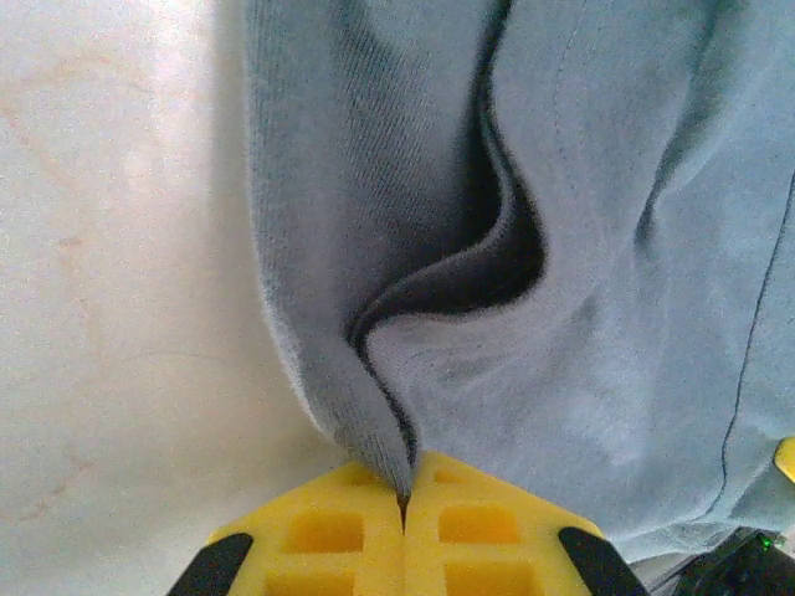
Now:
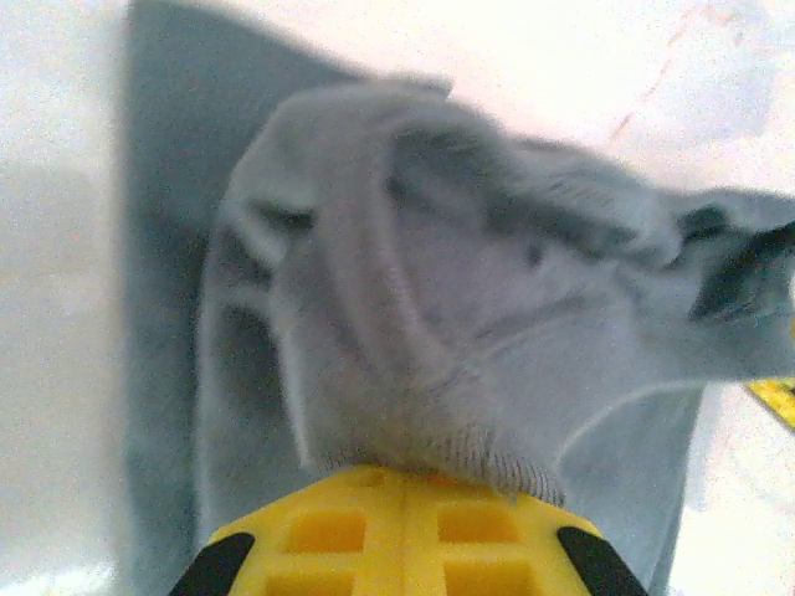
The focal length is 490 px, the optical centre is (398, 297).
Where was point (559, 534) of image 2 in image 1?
on the gripper
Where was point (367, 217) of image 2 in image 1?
moved
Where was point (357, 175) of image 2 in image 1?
moved
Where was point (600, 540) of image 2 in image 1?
on the gripper
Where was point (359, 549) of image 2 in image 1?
on the gripper
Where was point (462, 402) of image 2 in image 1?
moved
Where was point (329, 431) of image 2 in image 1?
moved
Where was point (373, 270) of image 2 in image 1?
moved
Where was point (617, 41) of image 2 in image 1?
out of view
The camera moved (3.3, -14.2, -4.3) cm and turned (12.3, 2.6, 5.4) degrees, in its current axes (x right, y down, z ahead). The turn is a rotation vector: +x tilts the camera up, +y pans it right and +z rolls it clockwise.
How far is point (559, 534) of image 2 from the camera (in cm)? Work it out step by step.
Same point in image 1: it moves with the camera, so can't triangulate
Depth by eye ≈ 6.2 cm
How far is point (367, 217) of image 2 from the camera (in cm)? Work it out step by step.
Same point in image 1: it moved, so can't triangulate
Depth by eye ≈ 8.6 cm
